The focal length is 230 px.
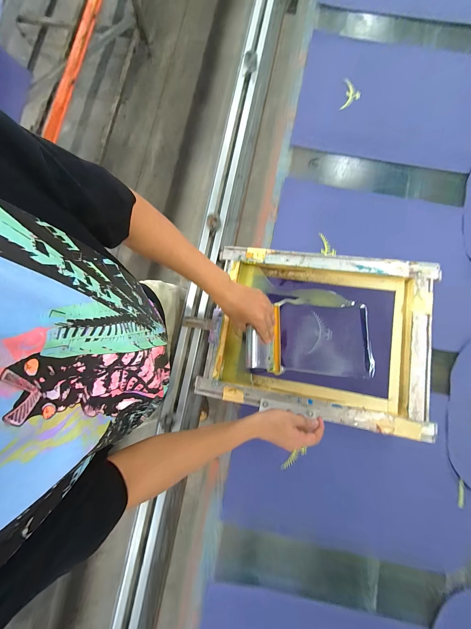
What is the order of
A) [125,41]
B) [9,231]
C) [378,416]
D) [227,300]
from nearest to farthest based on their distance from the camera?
1. [9,231]
2. [227,300]
3. [378,416]
4. [125,41]

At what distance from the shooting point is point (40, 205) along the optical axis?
0.209 metres

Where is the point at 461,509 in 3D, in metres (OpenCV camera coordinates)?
(0.500, 0.431, 0.518)

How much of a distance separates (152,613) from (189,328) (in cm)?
60.8

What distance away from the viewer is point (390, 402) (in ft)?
1.681

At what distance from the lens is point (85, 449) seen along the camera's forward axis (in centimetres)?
25.7

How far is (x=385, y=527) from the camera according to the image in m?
0.483

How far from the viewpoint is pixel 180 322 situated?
1.952ft

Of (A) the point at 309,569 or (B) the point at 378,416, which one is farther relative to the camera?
(A) the point at 309,569

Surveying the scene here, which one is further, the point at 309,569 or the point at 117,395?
the point at 309,569

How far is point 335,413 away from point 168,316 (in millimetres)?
456

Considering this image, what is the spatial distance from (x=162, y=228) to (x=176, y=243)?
0.031 metres

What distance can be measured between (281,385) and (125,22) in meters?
2.792

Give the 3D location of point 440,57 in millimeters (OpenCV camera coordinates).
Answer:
(603, -757, 691)

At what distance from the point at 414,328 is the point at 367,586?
2.022 ft

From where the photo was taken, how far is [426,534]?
481mm

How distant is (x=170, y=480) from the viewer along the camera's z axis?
370mm

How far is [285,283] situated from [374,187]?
392mm

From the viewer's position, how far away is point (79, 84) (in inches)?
71.64

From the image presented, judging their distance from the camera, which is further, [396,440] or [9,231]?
[396,440]

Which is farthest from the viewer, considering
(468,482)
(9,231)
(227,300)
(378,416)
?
(468,482)

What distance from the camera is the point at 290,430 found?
43.7 centimetres

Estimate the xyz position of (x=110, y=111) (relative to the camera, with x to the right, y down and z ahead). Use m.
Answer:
(-0.909, -1.477, 1.709)
